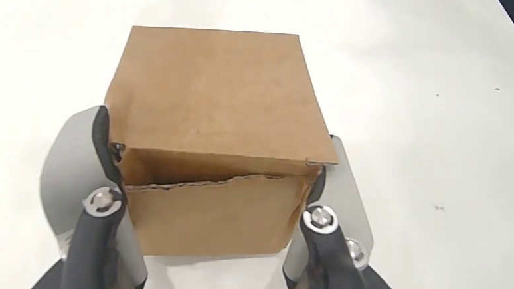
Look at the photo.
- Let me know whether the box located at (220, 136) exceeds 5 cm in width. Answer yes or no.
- yes
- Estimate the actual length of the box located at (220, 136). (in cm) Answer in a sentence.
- From one end to the other, the box located at (220, 136) is roughly 10.6 cm.
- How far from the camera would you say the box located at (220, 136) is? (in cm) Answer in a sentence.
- The depth of the box located at (220, 136) is 10.9 cm.
